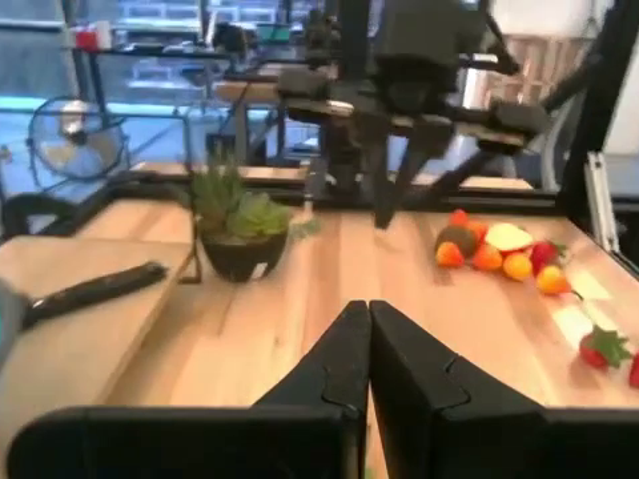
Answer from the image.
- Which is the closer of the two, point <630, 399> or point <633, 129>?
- point <630, 399>
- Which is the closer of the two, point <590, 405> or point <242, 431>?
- point <242, 431>
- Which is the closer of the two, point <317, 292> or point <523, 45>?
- point <317, 292>
